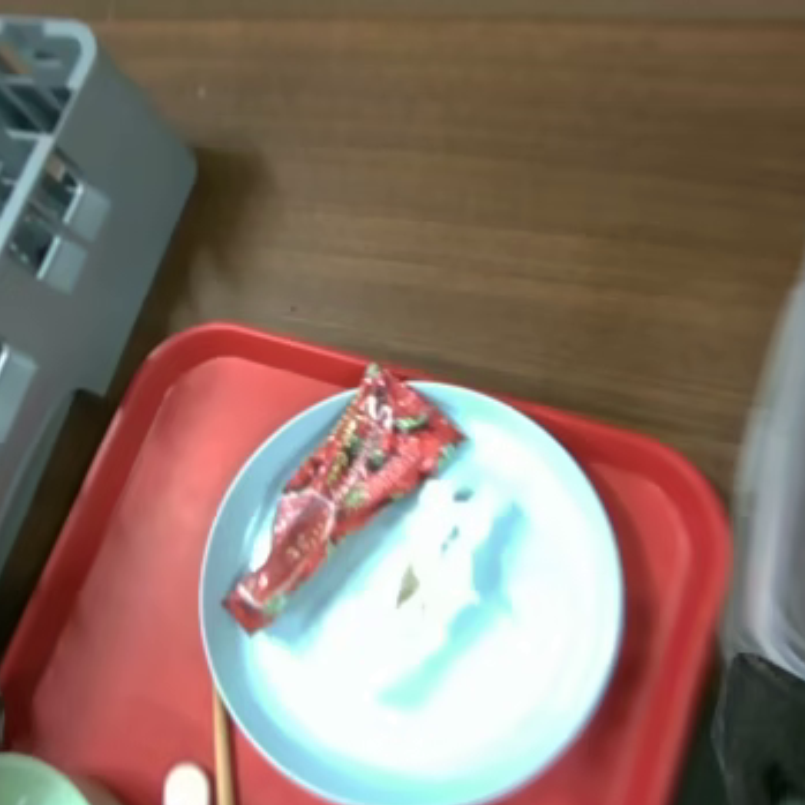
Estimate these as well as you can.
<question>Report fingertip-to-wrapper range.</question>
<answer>around 25.5cm</answer>
